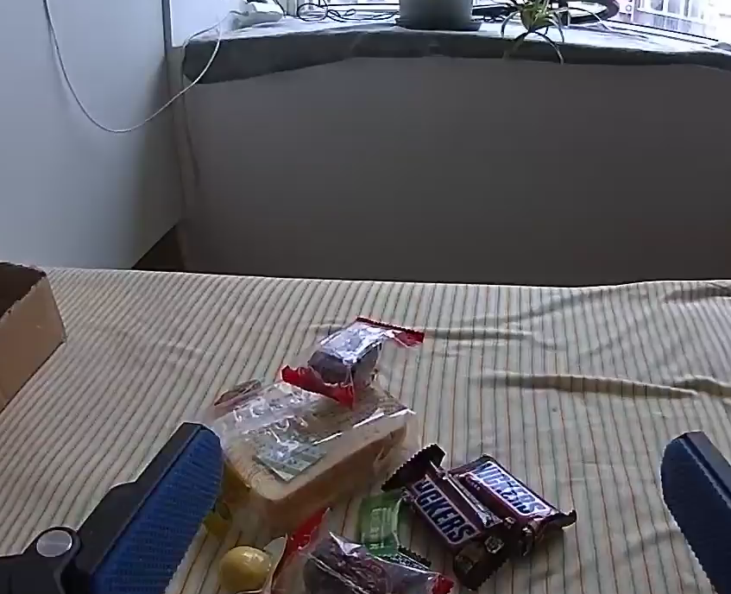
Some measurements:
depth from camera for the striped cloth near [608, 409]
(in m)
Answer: 0.336 meters
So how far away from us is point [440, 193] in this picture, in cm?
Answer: 85.3 centimeters
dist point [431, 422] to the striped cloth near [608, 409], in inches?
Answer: 4.9 inches
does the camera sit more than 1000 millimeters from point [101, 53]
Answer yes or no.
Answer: no
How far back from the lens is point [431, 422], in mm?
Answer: 341 millimeters
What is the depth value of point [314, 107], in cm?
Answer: 82.2 centimeters
